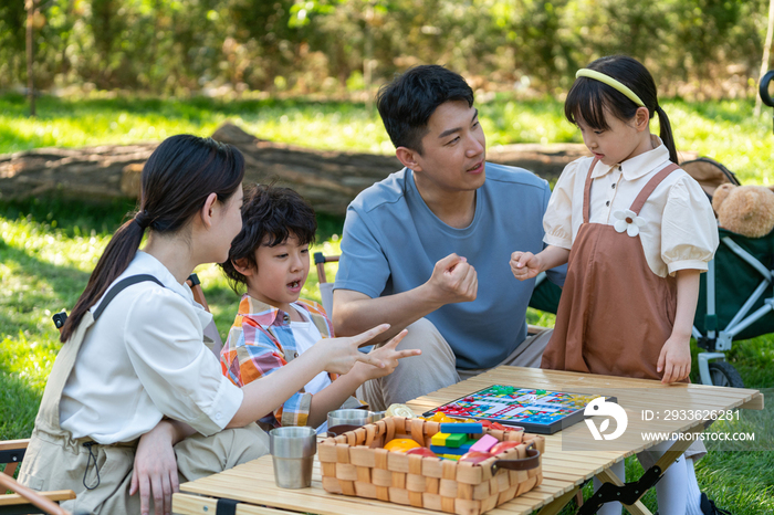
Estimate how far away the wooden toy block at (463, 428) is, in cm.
278.8
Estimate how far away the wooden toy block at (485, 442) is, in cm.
273.4
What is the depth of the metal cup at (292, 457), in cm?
277.7
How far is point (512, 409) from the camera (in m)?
3.022
